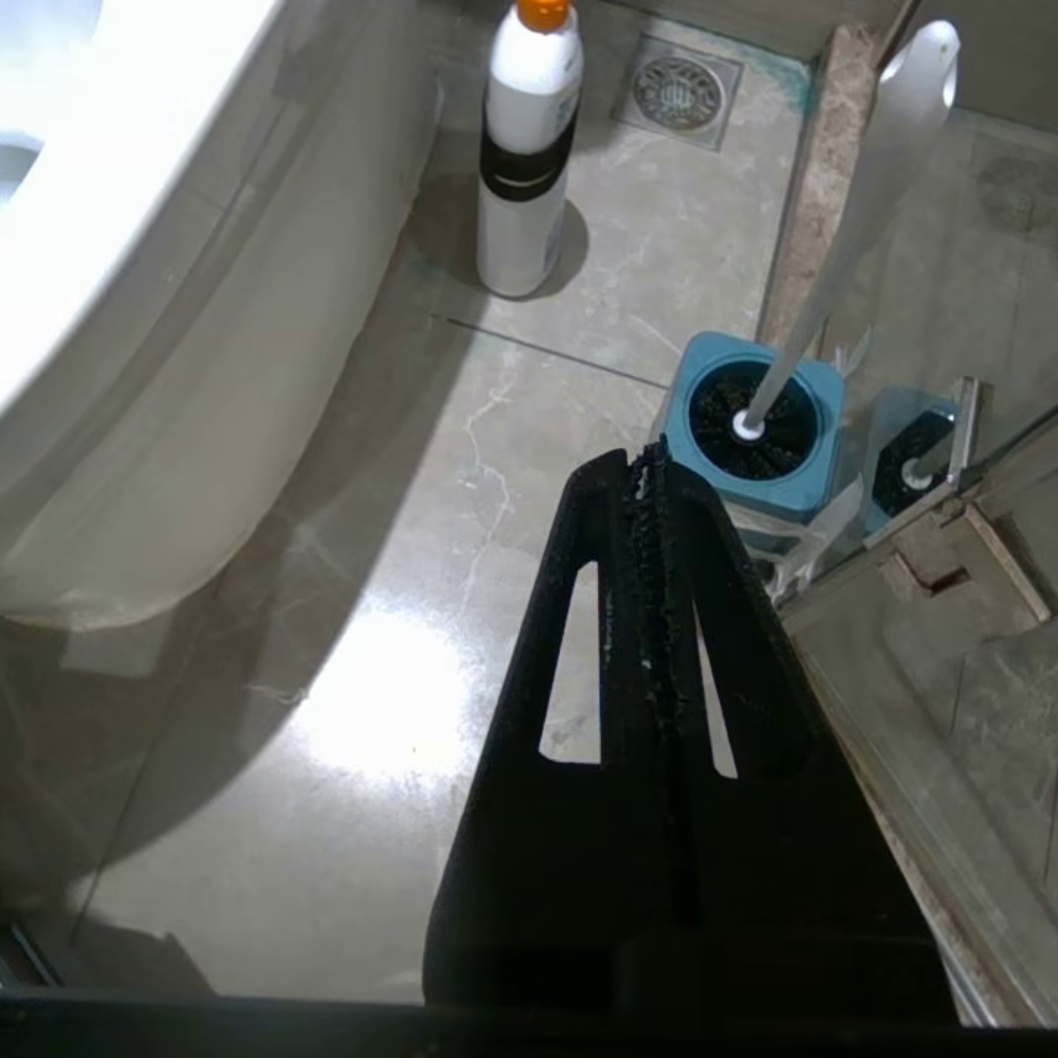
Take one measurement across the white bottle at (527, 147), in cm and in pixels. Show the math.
Physical span ~ 5.7 cm
Opposite edges: (481, 141), (570, 153)
Span in the image = sqrt((570 - 481)**2 + (153 - 141)**2) = 90 px
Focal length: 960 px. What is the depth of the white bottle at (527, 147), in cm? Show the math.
Distance from the camera = focal length * physical span / span in the image = 960 * 5.7 / 90 = 60.8 cm
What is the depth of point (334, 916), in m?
0.625
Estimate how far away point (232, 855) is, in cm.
62.9
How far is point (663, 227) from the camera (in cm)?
80.1
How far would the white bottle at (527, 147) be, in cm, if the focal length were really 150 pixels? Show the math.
Distance from the camera = focal length * physical span / span in the image = 150 * 5.7 / 90 = 9.5 cm
